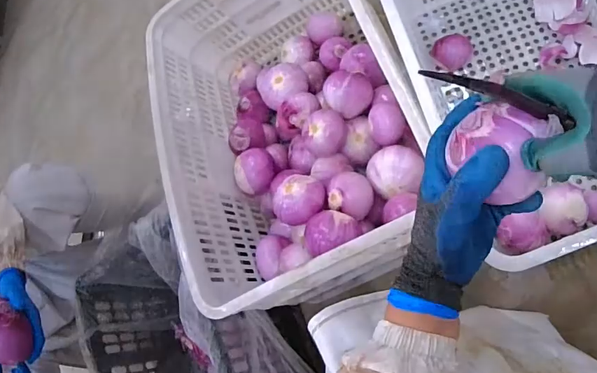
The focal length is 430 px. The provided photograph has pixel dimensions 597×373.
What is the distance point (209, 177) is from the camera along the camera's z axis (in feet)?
2.672

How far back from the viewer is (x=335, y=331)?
37.2 centimetres

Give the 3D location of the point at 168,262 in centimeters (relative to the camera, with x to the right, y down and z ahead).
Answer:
(-23.3, 12.4, 72.2)

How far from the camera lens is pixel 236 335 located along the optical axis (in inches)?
26.33

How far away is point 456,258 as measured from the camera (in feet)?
0.975

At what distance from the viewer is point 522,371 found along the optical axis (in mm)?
349

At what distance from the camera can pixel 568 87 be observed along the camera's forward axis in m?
0.235

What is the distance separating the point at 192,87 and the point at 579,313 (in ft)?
2.926

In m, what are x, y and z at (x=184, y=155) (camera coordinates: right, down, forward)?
(-0.211, -0.056, 0.770)

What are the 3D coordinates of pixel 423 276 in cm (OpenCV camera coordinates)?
(9.2, 6.8, 30.8)

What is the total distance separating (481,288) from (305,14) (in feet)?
2.347

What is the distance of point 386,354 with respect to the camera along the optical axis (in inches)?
11.29

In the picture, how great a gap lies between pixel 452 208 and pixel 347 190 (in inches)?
17.60

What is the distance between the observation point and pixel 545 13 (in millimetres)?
737

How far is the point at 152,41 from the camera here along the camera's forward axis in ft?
2.687
